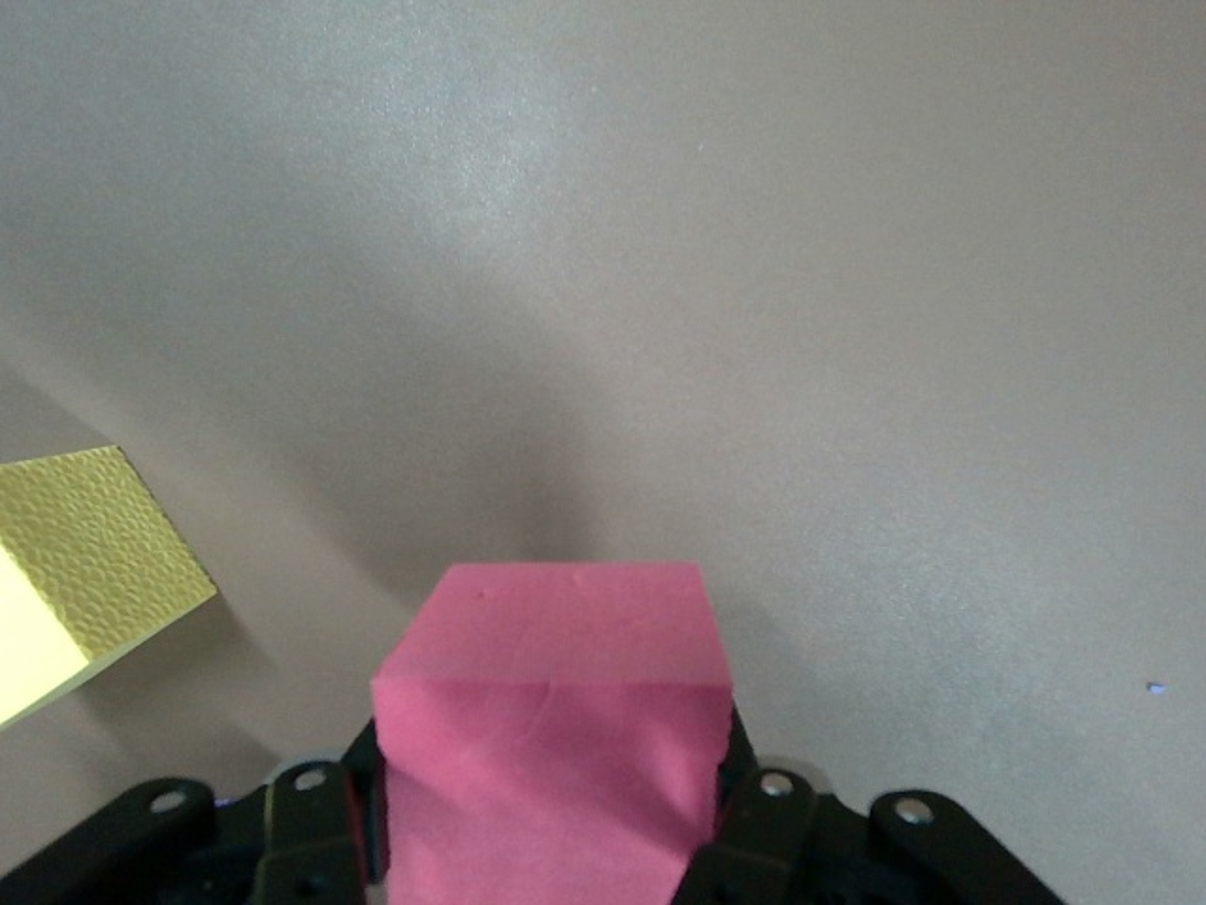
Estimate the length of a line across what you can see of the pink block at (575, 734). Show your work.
Real span ≈ 5.6 cm
Endpoints: (379, 734), (726, 734)
Span in pixels = 726 - 379 = 347 px
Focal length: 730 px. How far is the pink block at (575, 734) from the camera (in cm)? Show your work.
Distance from the camera = focal length × real span / span in pixels = 730 × 5.6 / 347 = 11.8 cm
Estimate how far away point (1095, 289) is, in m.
0.23
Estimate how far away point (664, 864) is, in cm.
12.0
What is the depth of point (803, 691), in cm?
24.8
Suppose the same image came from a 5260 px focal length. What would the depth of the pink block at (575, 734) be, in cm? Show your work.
Distance from the camera = focal length × real span / span in pixels = 5260 × 5.6 / 347 = 84.9 cm
